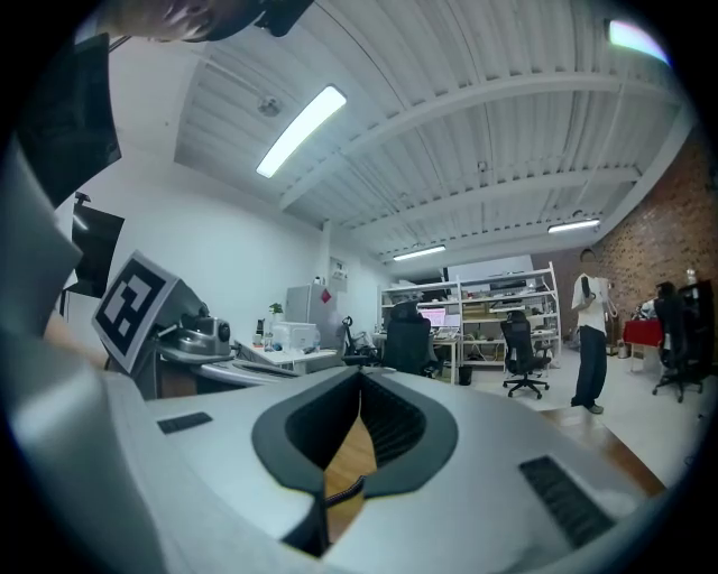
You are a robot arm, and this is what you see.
1. What's the camera's distance to the point at (318,194)? [m] A rough figure will do. Number only.
2.5
2. Can you tell how much farther the camera is from the point at (392,216) than from the point at (266,275)? [m] A rough figure will do. Number only.
0.7
3. Straight-line distance, the point at (392,216) to the point at (238,265)? [m] A rough figure will do. Number only.
2.6
4. For this photo, is the point at (238,265) or the point at (310,145) closer to the camera?
point at (310,145)
